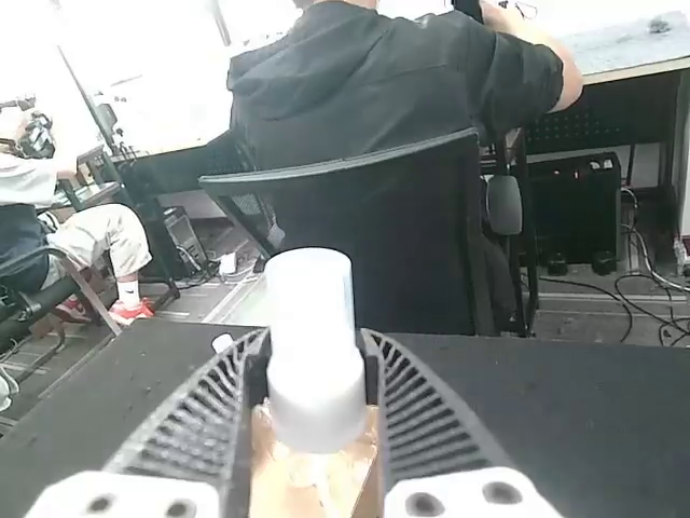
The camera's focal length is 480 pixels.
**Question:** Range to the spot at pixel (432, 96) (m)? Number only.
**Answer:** 0.618

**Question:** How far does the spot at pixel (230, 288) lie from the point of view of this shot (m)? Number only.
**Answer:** 2.098

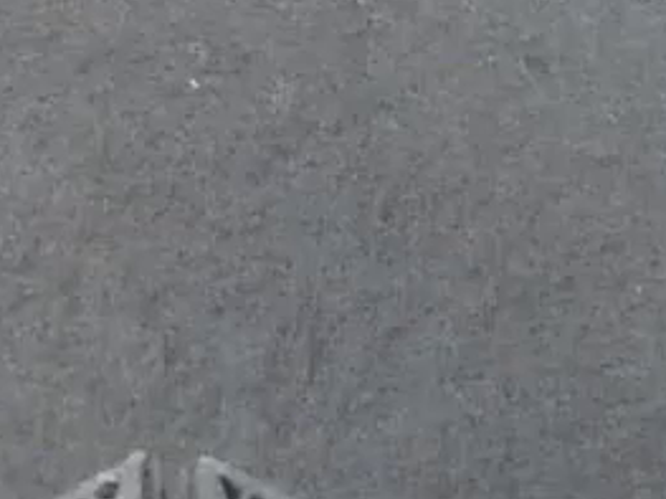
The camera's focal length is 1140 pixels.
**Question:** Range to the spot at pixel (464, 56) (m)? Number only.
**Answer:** 0.259

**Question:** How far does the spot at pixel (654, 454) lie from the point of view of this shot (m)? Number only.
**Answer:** 0.209

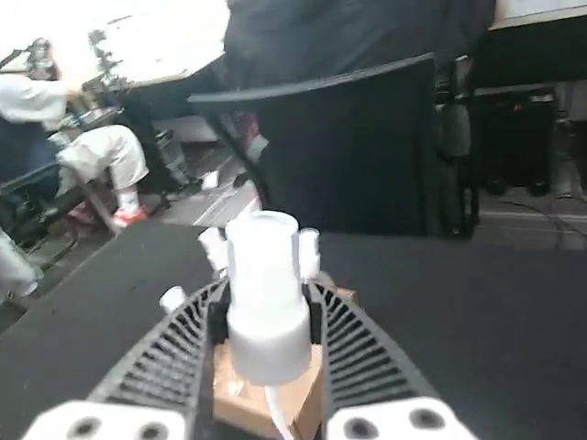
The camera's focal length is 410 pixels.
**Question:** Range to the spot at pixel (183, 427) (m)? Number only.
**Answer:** 0.074

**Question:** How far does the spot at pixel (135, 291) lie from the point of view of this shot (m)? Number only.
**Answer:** 0.575

